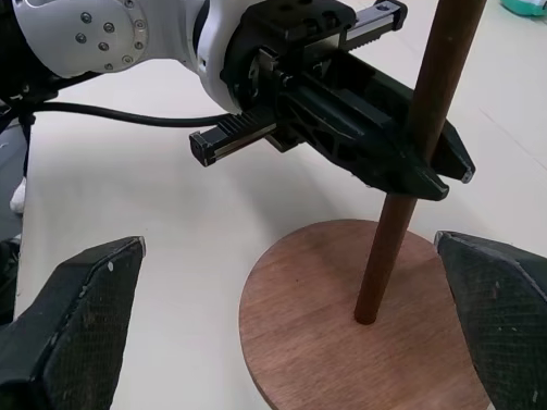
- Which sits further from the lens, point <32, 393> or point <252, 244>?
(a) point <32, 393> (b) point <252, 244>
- (b)
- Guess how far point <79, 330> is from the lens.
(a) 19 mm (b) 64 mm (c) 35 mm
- (b)
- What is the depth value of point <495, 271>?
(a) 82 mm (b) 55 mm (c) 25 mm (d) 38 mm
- (a)
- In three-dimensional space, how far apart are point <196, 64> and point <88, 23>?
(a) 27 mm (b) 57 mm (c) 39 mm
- (b)
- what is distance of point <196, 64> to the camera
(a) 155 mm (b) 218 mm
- (b)
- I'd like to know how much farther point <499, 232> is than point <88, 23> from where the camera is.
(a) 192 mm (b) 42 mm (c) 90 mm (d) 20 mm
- (c)
